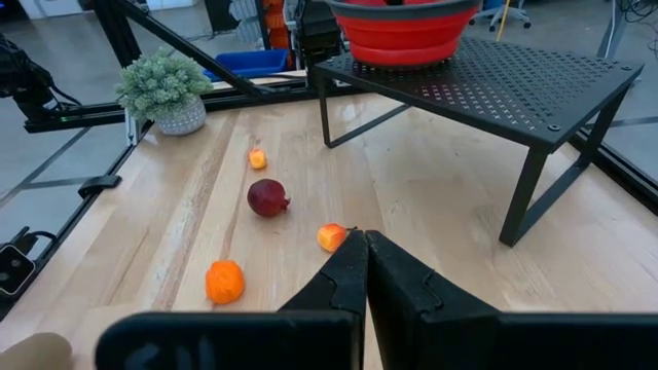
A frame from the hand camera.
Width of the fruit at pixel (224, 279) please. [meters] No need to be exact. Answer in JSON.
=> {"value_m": 0.04}
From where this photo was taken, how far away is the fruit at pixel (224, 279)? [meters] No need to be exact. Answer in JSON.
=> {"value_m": 0.33}
